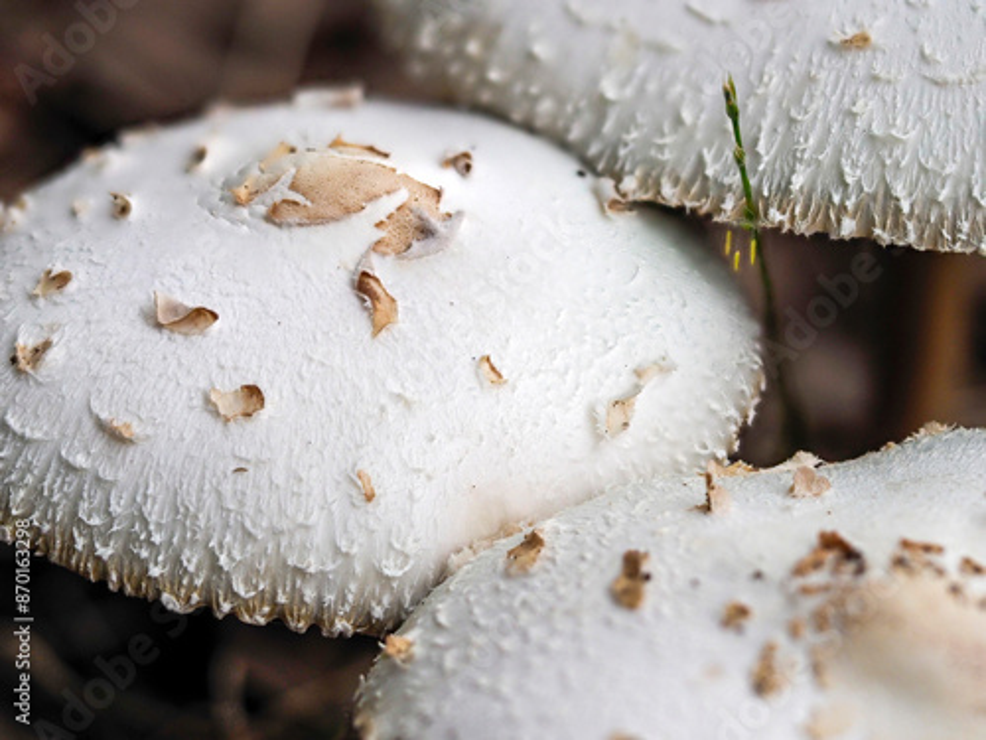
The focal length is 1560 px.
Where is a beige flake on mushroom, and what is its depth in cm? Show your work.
Position in the image: (346, 194)
Opposite edges: (249, 176), (450, 218)
Apparent size = √((450 - 249)² + (218 - 176)²) = 205 px
Real size ≈ 2.4 cm
Depth = focal length · real size / apparent size = 1560 · 2.4 / 205 = 18.3 cm
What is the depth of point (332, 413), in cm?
16.9
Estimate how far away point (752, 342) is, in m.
0.19
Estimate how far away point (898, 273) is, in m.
0.22
